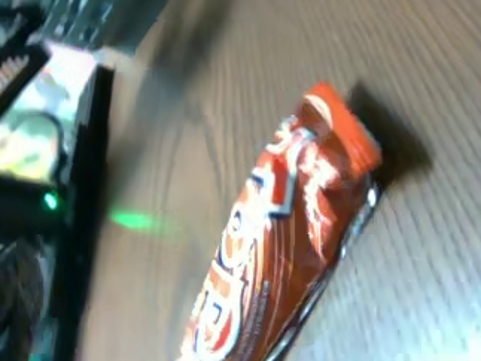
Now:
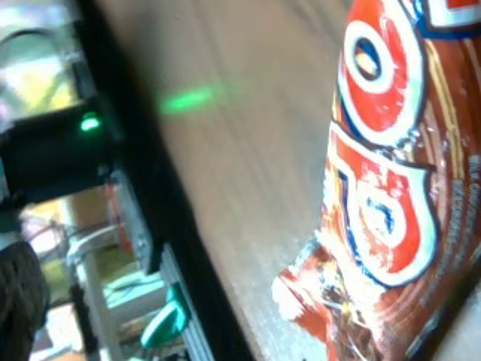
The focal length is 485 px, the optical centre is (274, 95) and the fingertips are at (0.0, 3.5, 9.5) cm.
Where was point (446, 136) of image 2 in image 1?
[256, 266]
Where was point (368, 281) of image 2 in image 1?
out of view
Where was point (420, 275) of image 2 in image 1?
[226, 357]
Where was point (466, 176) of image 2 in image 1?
[260, 292]
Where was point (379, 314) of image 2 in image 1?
out of view
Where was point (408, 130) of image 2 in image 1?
[242, 260]
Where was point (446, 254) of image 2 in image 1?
[242, 345]
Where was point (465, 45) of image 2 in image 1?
[273, 222]
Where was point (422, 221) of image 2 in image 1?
[234, 316]
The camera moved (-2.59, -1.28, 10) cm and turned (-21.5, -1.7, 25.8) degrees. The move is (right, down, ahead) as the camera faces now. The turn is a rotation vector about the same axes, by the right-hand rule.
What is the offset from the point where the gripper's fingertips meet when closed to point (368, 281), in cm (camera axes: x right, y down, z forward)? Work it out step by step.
Same point in image 1: out of view, so can't triangulate
Depth by eye ≈ 11.3 cm
Right of the camera = (x - centre x) × depth / focal length = (368 - 274) × 11.3 / 485 = 2.2 cm
Down from the camera = (y - centre y) × depth / focal length = (281 - 95) × 11.3 / 485 = 4.3 cm
From the fingertips = (right, down, depth) - fingertips = (2.2, 4.3, 11.3) - (0.0, 3.5, 9.5) = (2.2, 0.8, 1.8) cm
Between the fingers? maybe
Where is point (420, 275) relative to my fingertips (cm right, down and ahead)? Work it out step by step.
Same point in image 1: (226, 357)
Lens distortion: small
With the camera's turn undone = (226, 357) rotated by (21.5, 1.7, -25.8) degrees = (312, 151)
Shift in y = 151 - 275 = -124 px
Pixels from centre = 151 - 95 = 56 px
Depth = (focal length × move down - pixels from centre × move ahead) / shift = (485 × (-1.28) - 56 × 10) / (-124) = (-620.8 - 560) / (-124) = -1180.8 / (-124) = 9.5 cm
Right of the camera = (x - centre x) × depth / focal length = (420 - 274) × 9.5 / 485 = 2.9 cm
Down from the camera = (y - centre y) × depth / focal length = (275 - 95) × 9.5 / 485 = 3.5 cm
From the fingertips = (right, down, depth) - fingertips = (2.9, 3.5, 9.5) - (0.0, 3.5, 9.5) = (2.9, 0.0, 0.0) cm
Between the fingers? maybe
